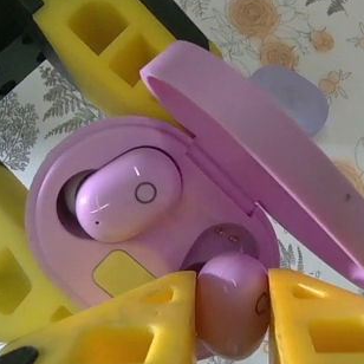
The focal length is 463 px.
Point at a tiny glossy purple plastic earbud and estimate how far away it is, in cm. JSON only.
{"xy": [233, 301], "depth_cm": 8.5}
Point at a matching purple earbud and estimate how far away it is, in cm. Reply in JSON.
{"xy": [129, 190], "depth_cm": 8.7}
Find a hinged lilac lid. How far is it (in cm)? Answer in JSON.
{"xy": [282, 167], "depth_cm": 6.8}
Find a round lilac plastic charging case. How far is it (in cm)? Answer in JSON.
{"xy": [58, 248], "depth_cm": 9.0}
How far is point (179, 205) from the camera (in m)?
0.10
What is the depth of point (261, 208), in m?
0.11
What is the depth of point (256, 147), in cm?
6.6
